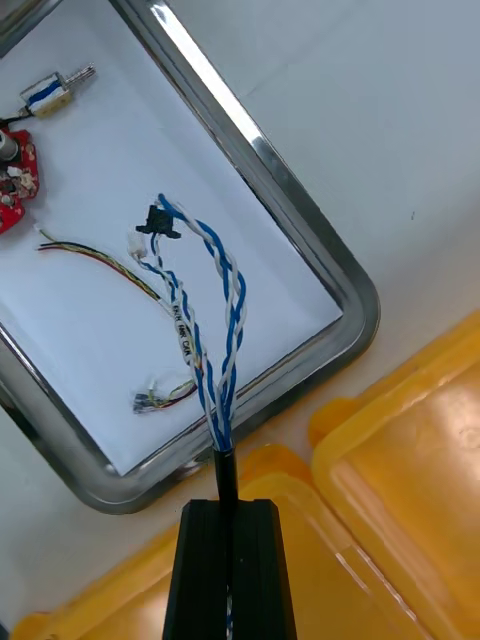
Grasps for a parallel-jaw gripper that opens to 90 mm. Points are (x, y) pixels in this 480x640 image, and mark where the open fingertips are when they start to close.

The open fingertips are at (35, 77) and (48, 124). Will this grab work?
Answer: Yes

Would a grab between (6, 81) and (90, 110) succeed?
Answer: No

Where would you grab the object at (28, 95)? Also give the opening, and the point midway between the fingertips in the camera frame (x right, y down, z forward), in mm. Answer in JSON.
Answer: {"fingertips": [[37, 68], [58, 126]], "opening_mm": 43, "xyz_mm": [-132, -159, 280]}

